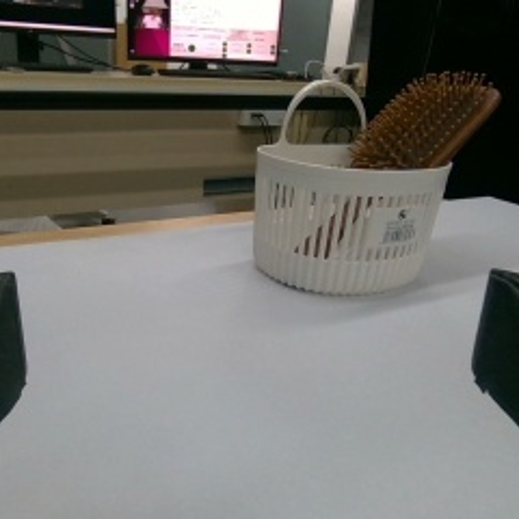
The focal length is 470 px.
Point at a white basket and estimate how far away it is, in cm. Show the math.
Location: (344, 219)
Edges: (259, 167), (433, 219)
Apparent size = √((433 − 259)² + (219 − 167)²) = 182 px
Physical size ≈ 14.1 cm
Distance from the camera = focal length × physical size ÷ apparent size = 470 × 14.1 ÷ 182 = 36.4 cm
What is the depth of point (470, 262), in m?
0.449
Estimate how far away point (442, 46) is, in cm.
118.9
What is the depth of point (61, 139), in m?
1.404
